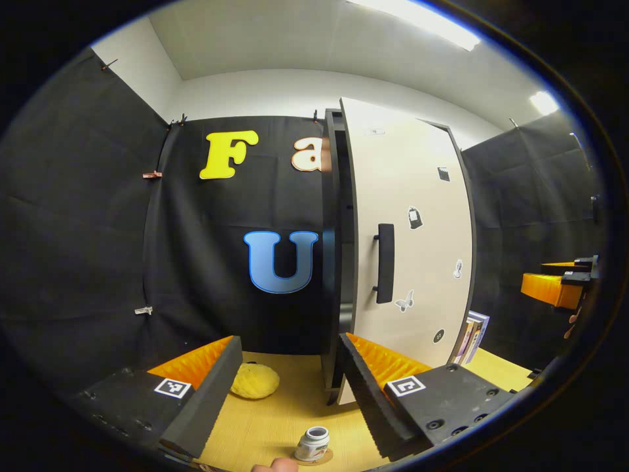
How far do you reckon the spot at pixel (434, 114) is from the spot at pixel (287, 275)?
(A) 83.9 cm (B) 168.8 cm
B
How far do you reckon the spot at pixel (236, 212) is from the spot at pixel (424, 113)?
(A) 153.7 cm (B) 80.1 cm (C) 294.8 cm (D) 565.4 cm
A
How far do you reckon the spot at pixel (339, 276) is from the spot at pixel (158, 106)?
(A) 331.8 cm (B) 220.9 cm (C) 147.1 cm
C
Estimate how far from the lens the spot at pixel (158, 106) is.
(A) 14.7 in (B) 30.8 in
B
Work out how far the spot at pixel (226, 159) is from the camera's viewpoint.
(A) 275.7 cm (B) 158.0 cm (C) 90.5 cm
C
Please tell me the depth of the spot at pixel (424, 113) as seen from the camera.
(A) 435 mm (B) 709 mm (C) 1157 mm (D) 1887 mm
C
